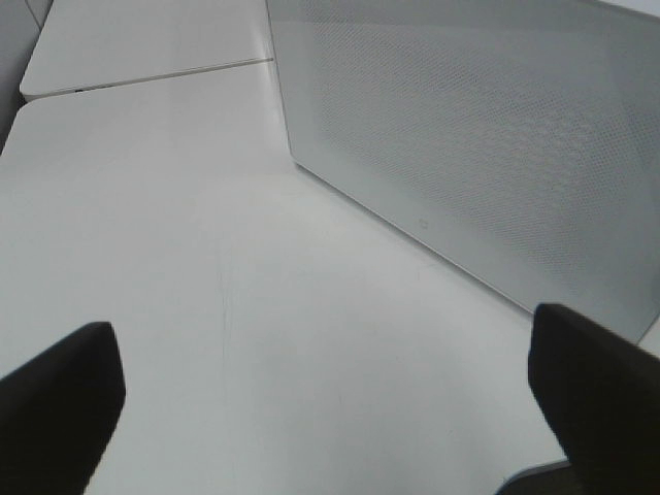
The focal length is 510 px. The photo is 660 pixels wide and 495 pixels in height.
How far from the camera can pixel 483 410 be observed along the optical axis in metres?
0.364

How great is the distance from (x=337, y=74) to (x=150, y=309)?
0.258m

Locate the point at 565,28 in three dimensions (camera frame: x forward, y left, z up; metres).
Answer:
(0.243, -0.112, 0.093)

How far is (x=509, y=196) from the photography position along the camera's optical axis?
33.7 centimetres

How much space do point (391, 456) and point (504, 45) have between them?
269 mm

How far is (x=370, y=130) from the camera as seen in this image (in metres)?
0.413

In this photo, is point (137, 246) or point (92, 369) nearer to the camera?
point (92, 369)

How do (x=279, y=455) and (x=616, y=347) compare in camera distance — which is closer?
(x=616, y=347)

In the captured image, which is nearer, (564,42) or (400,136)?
(564,42)

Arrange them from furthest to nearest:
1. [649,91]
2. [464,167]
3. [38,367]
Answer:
[464,167]
[649,91]
[38,367]

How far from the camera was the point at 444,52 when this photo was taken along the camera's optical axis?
1.008 feet

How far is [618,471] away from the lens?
91mm

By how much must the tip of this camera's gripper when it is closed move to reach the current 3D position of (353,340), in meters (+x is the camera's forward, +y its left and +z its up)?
(0.290, -0.020, -0.062)

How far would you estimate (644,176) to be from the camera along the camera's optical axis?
0.258 meters

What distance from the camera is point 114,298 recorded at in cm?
46.2

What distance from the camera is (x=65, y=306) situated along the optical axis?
46.1 centimetres

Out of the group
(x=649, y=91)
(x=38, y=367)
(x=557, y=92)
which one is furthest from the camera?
(x=557, y=92)

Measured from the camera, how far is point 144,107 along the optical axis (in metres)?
0.671

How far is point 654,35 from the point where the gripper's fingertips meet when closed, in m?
0.200

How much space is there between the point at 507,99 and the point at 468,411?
21.7 cm

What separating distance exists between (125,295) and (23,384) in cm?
39.9

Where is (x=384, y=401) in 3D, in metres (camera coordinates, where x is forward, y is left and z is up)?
(0.374, -0.041, -0.129)

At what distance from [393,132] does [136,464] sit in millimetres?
304

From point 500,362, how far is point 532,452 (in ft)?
0.215

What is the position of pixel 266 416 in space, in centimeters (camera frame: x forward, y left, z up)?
(37.6, 4.5, -14.0)

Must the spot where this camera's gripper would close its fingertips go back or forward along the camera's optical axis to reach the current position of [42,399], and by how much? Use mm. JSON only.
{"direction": "back", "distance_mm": 30}

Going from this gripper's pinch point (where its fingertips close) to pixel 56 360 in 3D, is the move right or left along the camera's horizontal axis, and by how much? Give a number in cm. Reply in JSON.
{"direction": "left", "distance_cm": 5.1}
